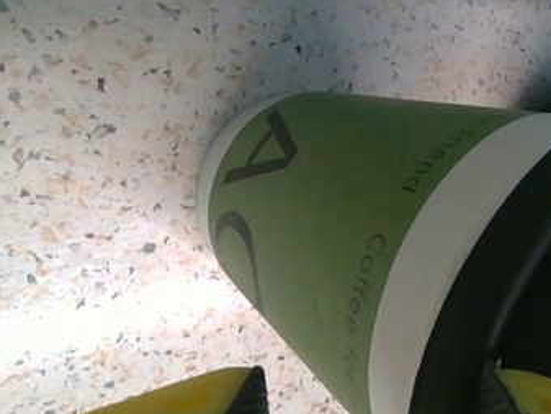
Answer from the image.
Q: camera to point x=293, y=2 distance pls
Reply in plain English.
A: Point x=293, y=2 sits about 18.8 cm away.
Q: Say the depth of point x=147, y=367. Reply in plain English.
A: Roughly 20.0 cm from the viewpoint.
Q: What's farther from the viewpoint: point x=121, y=328 or point x=461, y=23? Reply in plain English.
A: Point x=461, y=23 sits farther back.
Q: How far is point x=262, y=328 from me, looking through this camera? Reply in plain English.
A: Looks like 21.8 cm.
Q: Point x=450, y=56 vs point x=172, y=236: is the first one nearer the camera? Answer yes or no.
A: no
